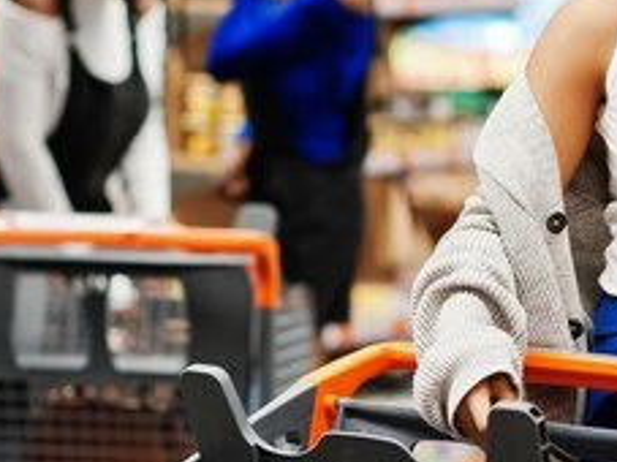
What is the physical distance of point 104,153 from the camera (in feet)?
18.8

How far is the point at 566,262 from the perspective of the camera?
323cm

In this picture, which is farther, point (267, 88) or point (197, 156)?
point (197, 156)

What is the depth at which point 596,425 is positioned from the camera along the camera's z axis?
329 centimetres

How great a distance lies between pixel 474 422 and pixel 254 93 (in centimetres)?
377

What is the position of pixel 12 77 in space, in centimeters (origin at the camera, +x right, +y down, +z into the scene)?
(-56, -29, 551)

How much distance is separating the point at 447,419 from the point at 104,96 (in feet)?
8.96

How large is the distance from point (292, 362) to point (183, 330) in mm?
354

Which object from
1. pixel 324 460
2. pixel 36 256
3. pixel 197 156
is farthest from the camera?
pixel 197 156

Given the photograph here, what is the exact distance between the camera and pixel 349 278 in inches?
271

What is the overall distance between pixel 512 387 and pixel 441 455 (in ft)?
16.1

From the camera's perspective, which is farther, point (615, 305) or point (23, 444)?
point (23, 444)

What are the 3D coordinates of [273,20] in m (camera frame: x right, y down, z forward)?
(-0.08, -0.48, 6.60)

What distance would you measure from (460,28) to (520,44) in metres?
0.24

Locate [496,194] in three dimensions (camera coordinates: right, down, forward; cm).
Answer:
(21, -4, 316)

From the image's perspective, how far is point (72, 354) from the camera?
15.4ft

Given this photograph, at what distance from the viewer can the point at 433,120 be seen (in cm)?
974

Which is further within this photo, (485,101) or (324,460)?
(485,101)

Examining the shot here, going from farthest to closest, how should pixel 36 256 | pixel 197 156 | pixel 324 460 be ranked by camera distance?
1. pixel 197 156
2. pixel 36 256
3. pixel 324 460

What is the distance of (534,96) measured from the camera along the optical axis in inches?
126

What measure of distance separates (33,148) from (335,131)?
53.6 inches

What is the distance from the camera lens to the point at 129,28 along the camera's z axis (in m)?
5.75

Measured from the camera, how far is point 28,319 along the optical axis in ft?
15.5
